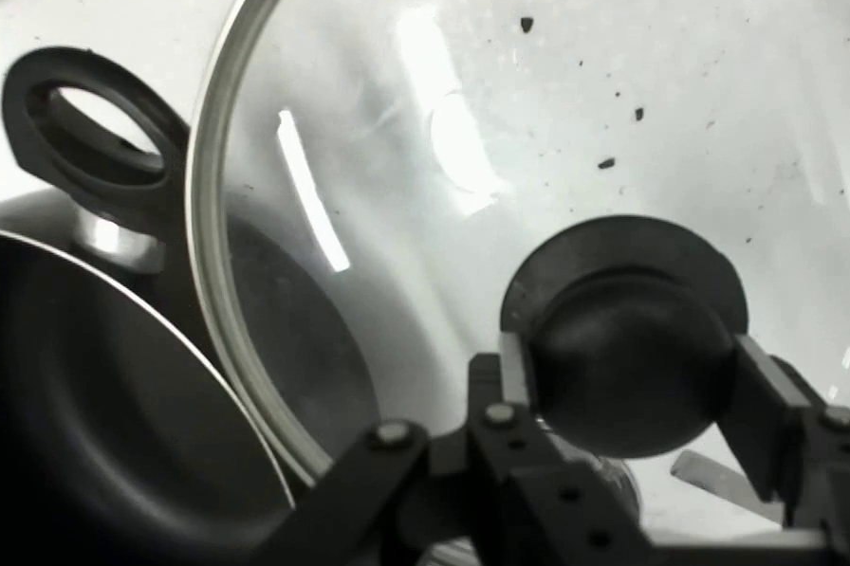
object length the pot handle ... 0.070 metres
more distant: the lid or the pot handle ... the lid
